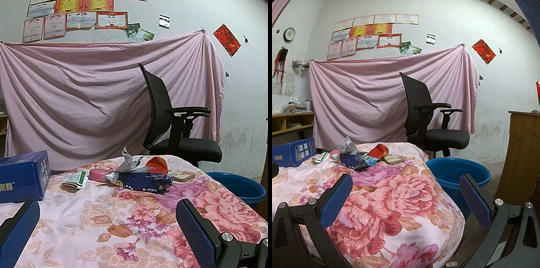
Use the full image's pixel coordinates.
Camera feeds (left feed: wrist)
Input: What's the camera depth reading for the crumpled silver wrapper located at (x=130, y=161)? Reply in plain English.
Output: Approximately 34.3 cm.
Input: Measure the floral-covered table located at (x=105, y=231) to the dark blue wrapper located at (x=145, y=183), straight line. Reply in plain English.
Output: About 14.8 cm.
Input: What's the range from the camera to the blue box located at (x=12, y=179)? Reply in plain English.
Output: About 23.1 cm from the camera.
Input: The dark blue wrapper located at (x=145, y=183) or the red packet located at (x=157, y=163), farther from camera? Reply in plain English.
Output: Looks like the red packet.
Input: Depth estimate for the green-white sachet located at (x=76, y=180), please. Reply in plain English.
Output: It's 35.9 cm away.
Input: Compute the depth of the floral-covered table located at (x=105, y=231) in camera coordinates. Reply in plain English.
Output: The depth is 20.8 cm.
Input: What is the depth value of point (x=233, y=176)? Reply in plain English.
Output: Its depth is about 59.6 cm.
